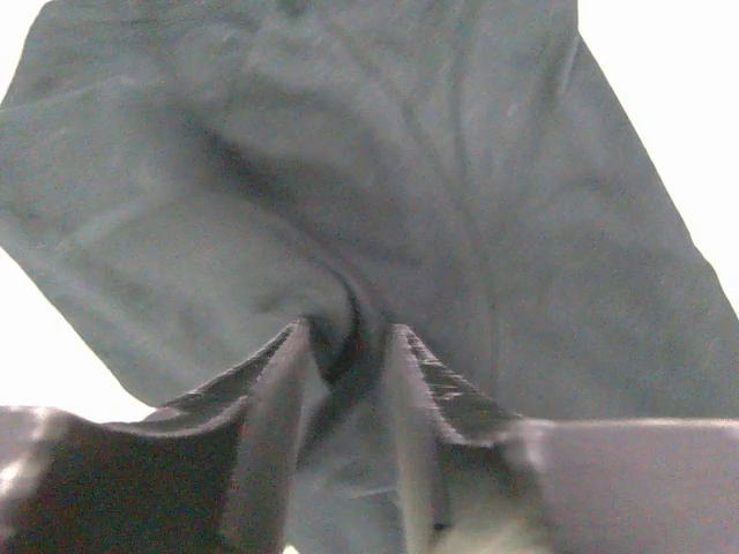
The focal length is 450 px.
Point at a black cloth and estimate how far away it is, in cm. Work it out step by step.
Position in the image: (226, 170)
Opposite edges: (31, 277), (715, 277)
Size in the image = 715 - 31 = 684 px
Actual size ≈ 29.1 cm
Distance = focal length × actual size / size in the image = 450 × 29.1 / 684 = 19.1 cm
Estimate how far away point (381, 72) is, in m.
0.172
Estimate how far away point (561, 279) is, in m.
0.184
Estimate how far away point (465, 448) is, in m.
0.041
